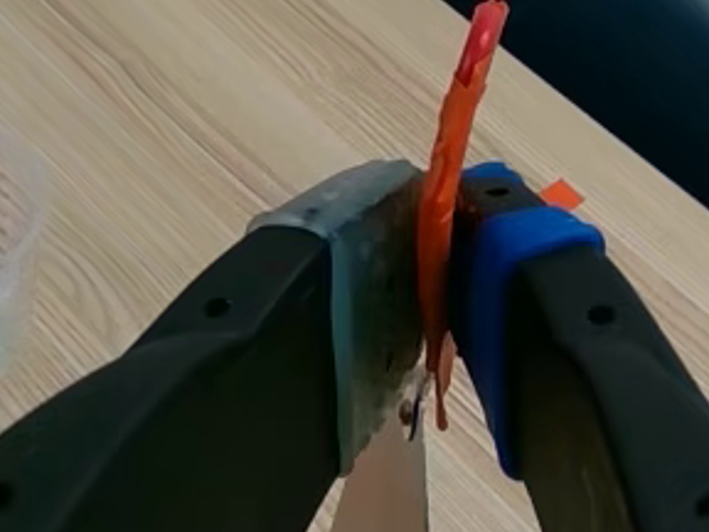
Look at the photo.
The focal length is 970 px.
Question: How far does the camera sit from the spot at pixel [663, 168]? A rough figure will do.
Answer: Roughly 61 cm from the viewpoint.

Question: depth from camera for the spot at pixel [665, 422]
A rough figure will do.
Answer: About 7 cm.

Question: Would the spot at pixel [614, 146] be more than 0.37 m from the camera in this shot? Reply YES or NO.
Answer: YES

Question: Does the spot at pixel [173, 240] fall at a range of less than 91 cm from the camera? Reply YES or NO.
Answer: YES

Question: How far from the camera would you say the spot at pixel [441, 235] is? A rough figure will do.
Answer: 12 cm, roughly.

